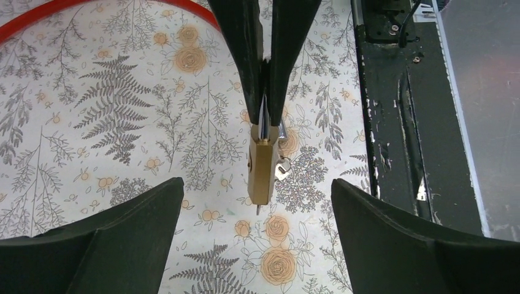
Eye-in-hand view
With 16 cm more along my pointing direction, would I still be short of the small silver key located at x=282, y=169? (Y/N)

N

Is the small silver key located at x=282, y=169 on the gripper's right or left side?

right

